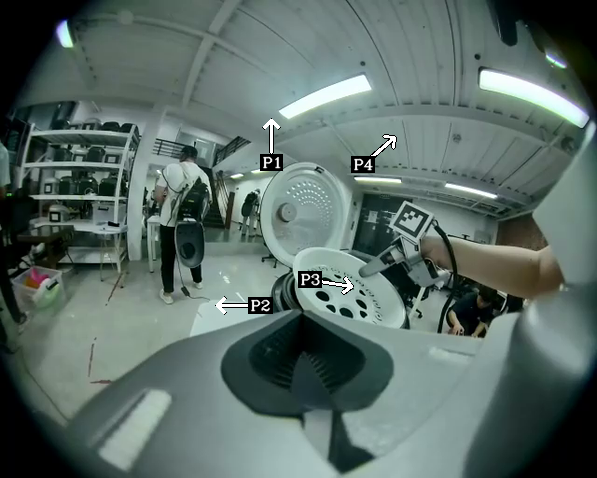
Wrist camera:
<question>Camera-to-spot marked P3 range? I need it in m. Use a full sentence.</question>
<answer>The distance between the lens and the spot marked P3 is 0.29 m.</answer>
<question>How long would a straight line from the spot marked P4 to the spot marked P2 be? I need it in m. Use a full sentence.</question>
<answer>The real-world distance between the spot marked P4 and the spot marked P2 is approximately 3.17 m.</answer>
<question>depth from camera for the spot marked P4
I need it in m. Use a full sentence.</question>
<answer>The distance between the lens and the spot marked P4 is 1.86 m.</answer>
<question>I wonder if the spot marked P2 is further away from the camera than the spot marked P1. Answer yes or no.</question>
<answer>No.</answer>
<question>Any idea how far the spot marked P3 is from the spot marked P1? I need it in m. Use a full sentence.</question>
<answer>The straight-line distance between the spot marked P3 and the spot marked P1 is 3.16 m.</answer>
